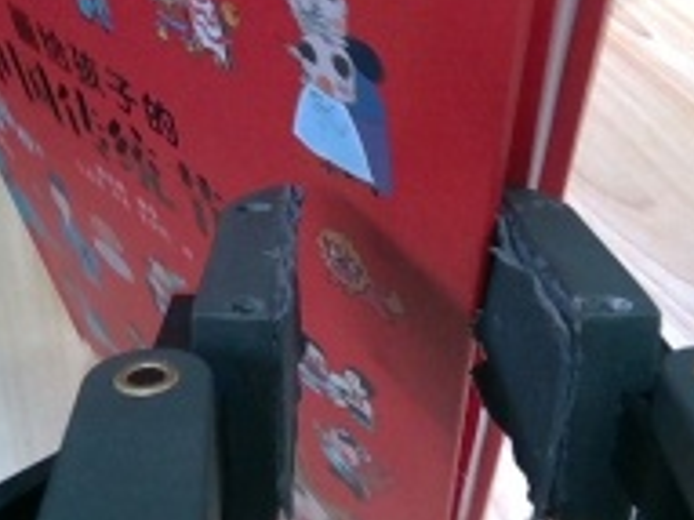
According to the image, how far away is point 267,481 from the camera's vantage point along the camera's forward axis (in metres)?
0.079

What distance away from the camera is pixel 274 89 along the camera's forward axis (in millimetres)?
104

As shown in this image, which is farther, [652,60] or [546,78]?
[652,60]

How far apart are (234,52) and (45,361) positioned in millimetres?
257

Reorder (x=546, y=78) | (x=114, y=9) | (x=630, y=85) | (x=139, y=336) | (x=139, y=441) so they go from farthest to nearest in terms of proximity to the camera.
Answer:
1. (x=630, y=85)
2. (x=139, y=336)
3. (x=114, y=9)
4. (x=546, y=78)
5. (x=139, y=441)

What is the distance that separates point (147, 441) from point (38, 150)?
0.181 m

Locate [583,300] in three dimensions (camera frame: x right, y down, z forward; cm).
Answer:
(2.2, 0.4, 7.5)

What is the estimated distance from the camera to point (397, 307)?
12.0 centimetres

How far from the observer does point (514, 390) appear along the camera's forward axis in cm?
9.0

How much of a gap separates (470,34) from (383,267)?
1.79 inches

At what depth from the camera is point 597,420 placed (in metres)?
0.078

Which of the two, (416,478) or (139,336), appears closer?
(416,478)

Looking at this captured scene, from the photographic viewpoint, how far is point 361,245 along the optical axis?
116 millimetres

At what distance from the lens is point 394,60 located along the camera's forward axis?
8.4 centimetres

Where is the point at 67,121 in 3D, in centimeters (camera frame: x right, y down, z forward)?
(-6.9, -3.4, 19.0)

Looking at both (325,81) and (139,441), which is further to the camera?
(325,81)

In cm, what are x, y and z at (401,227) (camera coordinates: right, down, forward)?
(0.7, -0.4, 10.2)

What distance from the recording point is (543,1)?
0.074 metres

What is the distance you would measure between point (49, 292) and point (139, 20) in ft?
0.813

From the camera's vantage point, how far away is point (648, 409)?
0.075 meters

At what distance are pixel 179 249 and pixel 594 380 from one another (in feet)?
0.424

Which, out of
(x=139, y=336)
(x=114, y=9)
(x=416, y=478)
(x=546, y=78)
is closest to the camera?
(x=546, y=78)

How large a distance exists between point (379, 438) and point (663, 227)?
0.607 ft
